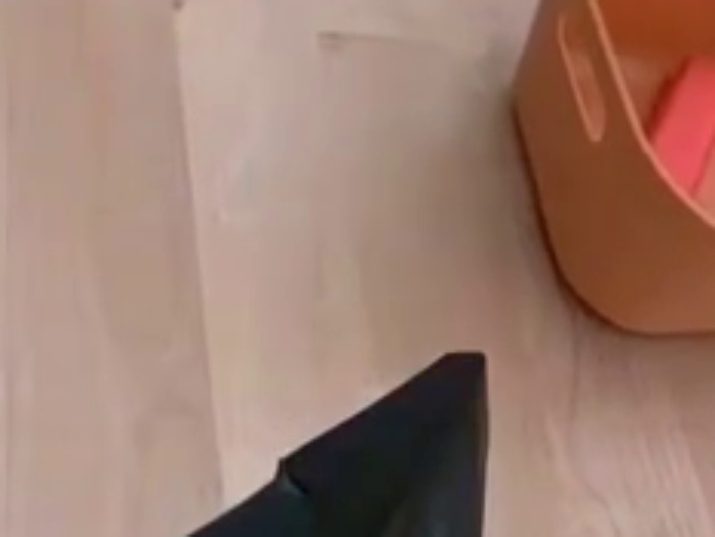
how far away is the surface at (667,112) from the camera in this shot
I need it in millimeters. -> 359 mm
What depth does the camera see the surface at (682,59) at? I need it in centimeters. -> 37.6 cm
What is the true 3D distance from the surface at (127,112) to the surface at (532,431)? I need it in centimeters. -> 15.2 cm
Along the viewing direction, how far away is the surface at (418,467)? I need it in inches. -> 3.1 in
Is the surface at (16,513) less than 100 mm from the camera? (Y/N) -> N
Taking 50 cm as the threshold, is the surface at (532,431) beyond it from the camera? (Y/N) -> N
